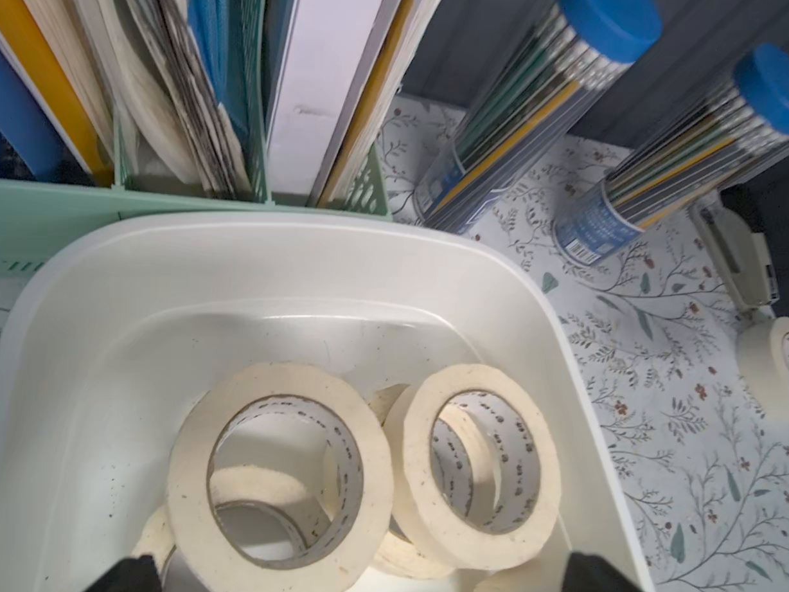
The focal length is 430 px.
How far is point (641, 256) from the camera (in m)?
0.515
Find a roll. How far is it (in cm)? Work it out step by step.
Pixel: (268, 589)
Opposite edges: (168, 474), (390, 506)
Span in the image = sqrt((390 - 168)^2 + (506 - 474)^2) = 224 px
Real span: about 11.3 cm
Depth = focal length * real span / span in the image = 430 * 11.3 / 224 = 21.7 cm
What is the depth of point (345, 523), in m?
0.231
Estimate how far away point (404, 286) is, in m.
0.330
